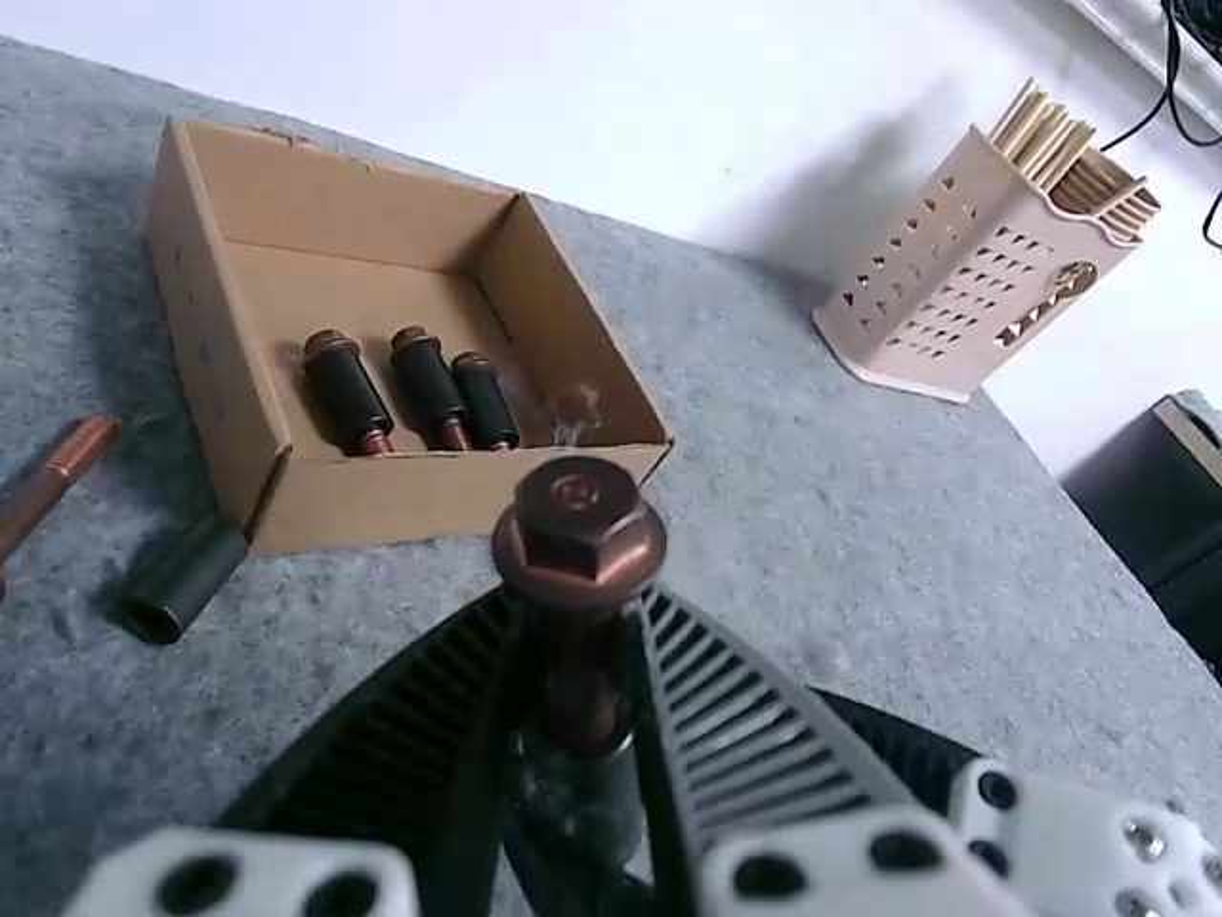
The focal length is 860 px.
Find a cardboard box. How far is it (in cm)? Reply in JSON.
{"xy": [281, 239], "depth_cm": 35.5}
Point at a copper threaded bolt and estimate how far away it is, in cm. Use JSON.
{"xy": [79, 449], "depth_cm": 24.6}
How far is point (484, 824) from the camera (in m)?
0.090
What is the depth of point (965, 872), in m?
0.068
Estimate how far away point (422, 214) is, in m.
0.378
